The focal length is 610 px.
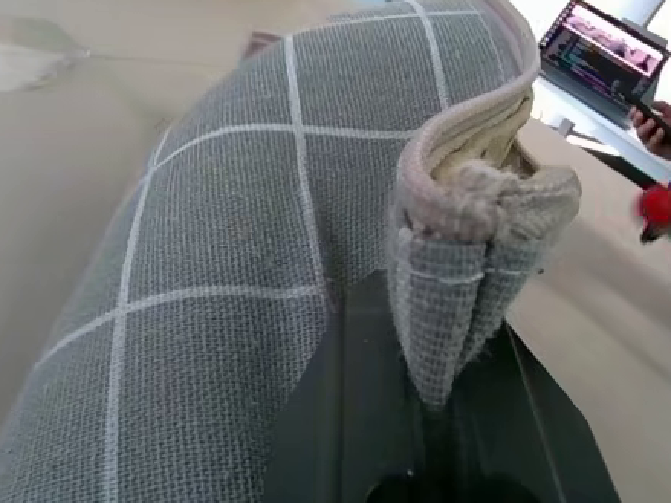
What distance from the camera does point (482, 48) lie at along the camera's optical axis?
0.437 feet

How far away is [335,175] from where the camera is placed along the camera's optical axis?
0.119 m

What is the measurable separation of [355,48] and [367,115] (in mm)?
21

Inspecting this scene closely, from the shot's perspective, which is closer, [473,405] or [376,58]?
[473,405]

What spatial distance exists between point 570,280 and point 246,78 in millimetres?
231

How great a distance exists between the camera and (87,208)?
18.1 centimetres

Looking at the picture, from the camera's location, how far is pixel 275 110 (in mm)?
130

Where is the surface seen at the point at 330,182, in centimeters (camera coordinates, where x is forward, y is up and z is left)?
(11.8, 1.3, 0.1)

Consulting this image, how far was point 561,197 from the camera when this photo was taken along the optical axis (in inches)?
2.47

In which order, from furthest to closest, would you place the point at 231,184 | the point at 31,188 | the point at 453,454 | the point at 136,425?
1. the point at 31,188
2. the point at 231,184
3. the point at 136,425
4. the point at 453,454

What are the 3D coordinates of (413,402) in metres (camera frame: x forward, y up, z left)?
(0.061, -0.015, -0.008)

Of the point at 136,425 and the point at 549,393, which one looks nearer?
the point at 549,393

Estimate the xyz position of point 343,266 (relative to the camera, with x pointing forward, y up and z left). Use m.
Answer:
(0.106, -0.003, -0.001)

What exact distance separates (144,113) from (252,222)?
0.517 feet

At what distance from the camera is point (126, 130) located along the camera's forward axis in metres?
0.229

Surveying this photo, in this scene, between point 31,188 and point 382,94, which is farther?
point 31,188

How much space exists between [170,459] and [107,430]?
12 mm

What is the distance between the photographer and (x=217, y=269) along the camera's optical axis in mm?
101

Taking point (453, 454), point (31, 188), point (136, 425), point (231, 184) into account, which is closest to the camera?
point (453, 454)

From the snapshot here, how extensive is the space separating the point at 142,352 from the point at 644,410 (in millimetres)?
215

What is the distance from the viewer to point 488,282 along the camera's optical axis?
0.201 feet

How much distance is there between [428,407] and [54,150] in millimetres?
176

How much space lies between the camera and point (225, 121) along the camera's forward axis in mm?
131
